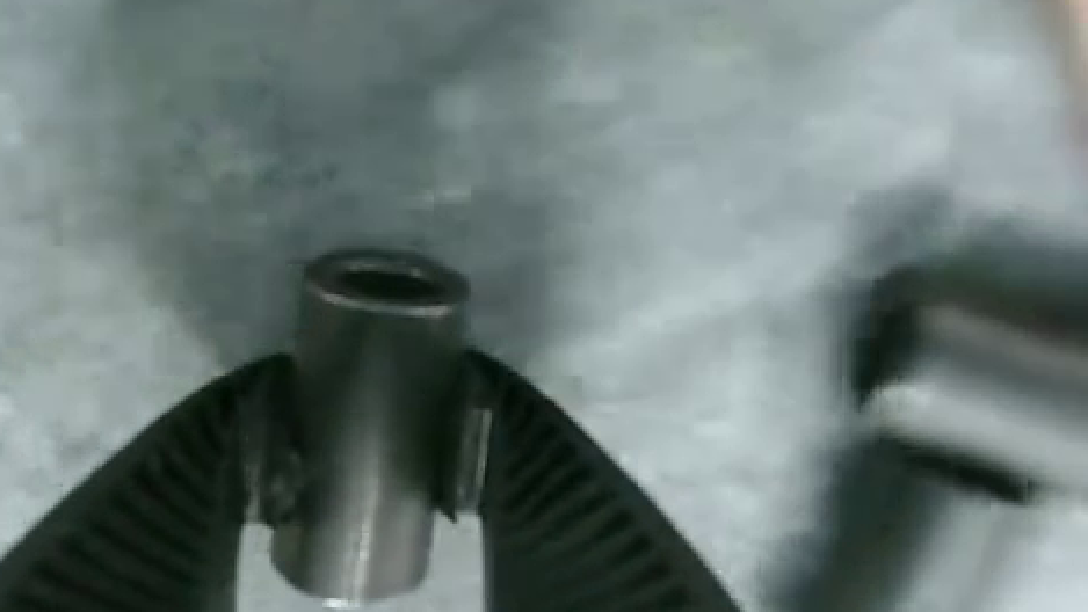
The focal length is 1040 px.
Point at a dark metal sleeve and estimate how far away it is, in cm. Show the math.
Pixel: (379, 346)
Edges: (351, 604), (389, 254)
Apparent size = √((389 − 351)² + (604 − 254)²) = 352 px
Real size ≈ 3.8 cm
Depth = focal length × real size ÷ apparent size = 1040 × 3.8 ÷ 352 = 11.2 cm
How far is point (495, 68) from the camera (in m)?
0.114
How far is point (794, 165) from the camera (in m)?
0.115
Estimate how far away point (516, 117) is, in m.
0.115
